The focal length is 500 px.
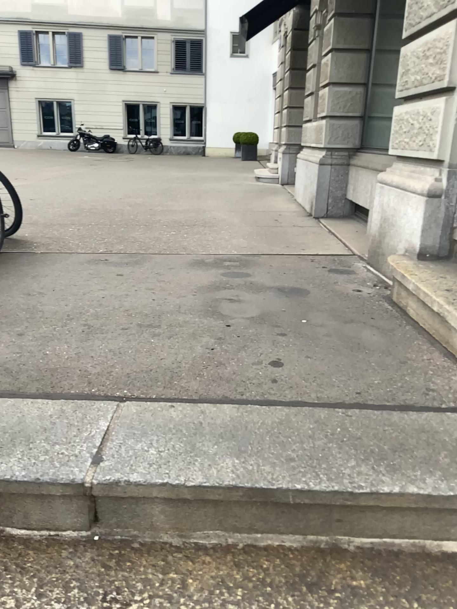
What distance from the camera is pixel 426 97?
2.47m

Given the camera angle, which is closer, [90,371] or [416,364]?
[90,371]

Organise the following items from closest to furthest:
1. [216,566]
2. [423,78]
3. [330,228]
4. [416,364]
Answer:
[216,566] → [416,364] → [423,78] → [330,228]

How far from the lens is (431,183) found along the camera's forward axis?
2.38m

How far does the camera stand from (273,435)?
1254 mm

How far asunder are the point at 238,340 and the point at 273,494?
32.2 inches

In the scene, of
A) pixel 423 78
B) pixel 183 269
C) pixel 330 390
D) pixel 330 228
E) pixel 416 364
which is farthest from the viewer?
pixel 330 228

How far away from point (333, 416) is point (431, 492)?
13.3 inches

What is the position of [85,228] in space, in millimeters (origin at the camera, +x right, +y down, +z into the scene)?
(-1370, -671, 4832)

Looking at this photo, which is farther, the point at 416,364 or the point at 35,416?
the point at 416,364

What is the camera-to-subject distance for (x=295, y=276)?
118 inches

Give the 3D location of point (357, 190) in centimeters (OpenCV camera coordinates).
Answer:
(121, -101, 470)

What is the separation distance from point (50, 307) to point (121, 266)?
101 cm

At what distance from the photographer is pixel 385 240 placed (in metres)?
2.74

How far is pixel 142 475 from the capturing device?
1.11 metres

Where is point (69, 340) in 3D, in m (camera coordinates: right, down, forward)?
(-0.58, 0.16, 1.84)

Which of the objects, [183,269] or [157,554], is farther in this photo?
[183,269]

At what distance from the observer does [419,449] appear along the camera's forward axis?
47.8 inches

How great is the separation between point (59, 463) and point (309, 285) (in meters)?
1.88

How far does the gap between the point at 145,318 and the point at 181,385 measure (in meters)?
0.67

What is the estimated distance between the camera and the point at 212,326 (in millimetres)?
2041

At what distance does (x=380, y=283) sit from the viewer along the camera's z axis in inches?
110

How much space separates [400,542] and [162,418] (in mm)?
637
